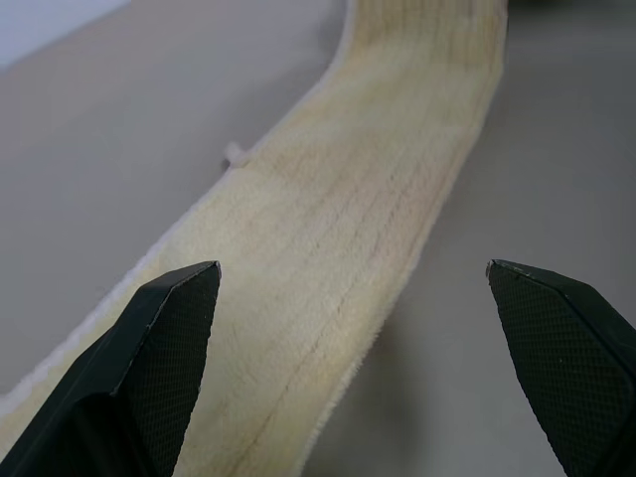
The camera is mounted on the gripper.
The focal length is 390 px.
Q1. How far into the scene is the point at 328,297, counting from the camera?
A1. 15.8 cm

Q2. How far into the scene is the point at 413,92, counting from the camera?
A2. 24.6 cm

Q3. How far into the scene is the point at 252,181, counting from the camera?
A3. 21.7 cm

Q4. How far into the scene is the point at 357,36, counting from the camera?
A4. 29.8 cm

